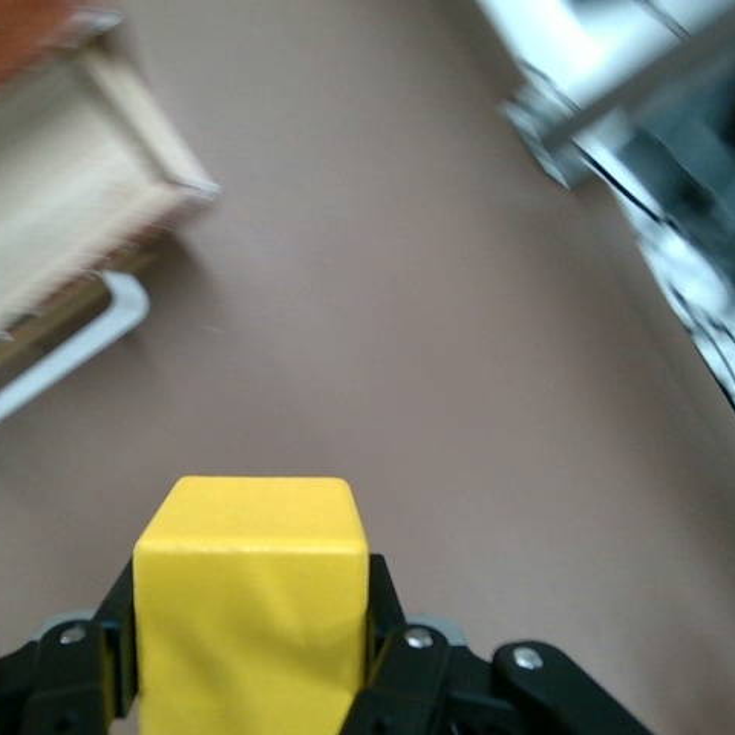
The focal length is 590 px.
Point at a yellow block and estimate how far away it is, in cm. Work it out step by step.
Pixel: (253, 565)
Edge pixels: (135, 606), (365, 606)
Size in the image = 365 - 135 = 230 px
Real size: about 4.8 cm
Depth = focal length * real size / size in the image = 590 * 4.8 / 230 = 12.3 cm
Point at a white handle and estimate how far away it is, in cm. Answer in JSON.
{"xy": [126, 310], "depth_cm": 40.9}
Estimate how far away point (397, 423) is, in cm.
59.1
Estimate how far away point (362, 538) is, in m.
0.131
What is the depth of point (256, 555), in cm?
12.4
